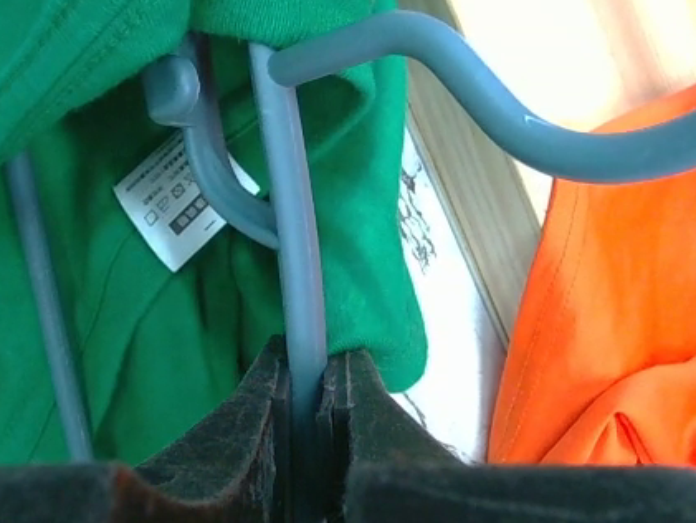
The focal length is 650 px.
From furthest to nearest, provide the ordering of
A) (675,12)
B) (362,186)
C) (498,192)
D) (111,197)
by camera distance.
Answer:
(675,12), (498,192), (111,197), (362,186)

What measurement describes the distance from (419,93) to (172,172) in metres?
0.127

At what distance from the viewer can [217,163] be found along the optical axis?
123 millimetres

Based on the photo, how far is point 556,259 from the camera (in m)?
0.240

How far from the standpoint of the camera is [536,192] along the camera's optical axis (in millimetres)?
241

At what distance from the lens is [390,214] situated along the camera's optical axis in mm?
148

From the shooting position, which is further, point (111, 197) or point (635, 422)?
point (635, 422)

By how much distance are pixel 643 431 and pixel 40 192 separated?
8.29 inches

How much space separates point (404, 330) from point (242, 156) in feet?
0.171

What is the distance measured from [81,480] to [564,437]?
0.228 m

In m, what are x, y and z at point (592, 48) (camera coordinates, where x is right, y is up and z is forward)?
(0.123, 0.107, 0.327)

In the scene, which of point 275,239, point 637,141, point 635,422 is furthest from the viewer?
point 635,422

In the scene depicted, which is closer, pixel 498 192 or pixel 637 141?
pixel 637 141

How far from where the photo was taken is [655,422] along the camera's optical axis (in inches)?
9.16

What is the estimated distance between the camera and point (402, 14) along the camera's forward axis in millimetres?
99

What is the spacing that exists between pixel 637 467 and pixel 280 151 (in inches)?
3.47

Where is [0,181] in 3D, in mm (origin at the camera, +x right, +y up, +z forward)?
(-96, 22, 179)

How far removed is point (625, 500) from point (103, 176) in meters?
0.175

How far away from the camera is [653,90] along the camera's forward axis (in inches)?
13.52

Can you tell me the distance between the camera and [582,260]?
24.2 cm

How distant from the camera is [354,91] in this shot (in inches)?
5.20

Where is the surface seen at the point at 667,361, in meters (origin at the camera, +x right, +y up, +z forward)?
(0.134, -0.042, 0.271)

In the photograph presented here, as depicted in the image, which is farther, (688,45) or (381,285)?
(688,45)
